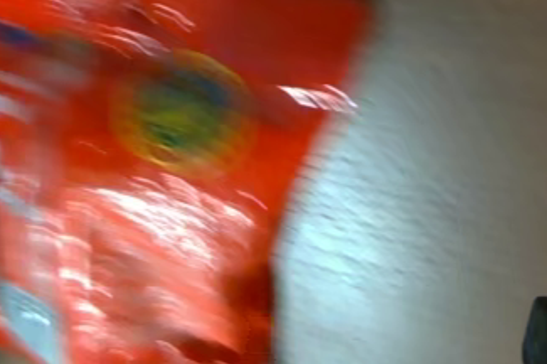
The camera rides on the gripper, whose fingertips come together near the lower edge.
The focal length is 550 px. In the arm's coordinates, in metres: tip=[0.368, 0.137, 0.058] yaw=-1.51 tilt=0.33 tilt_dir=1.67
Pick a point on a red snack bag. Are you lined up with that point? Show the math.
Red snack bag: pixel (167, 59)
Where the gripper would land: (317, 182)
Error right in the image ≈ -0.034 m
Error up in the image ≈ 0.038 m
Image right, in the arm's axes = (cos(yaw), sin(yaw)) = (cos(-1.51), sin(-1.51)) = (0.061, -0.998)
Image up, in the arm's axes = (-sin(yaw), cos(yaw)) = (0.998, 0.061)
Move = error right × image right + error up × image up = -0.034 × (0.061, -0.998) + 0.038 × (0.998, 0.061) = (0.036, 0.036) m
Target = tip + move = (0.368, 0.137) + (0.036, 0.036) = (0.404, 0.173) m
Distance to move = √(0.036² + 0.036²) = 0.051 m
Lined up (within 0.02 m)? 0.051 ≥ 0.02, so no
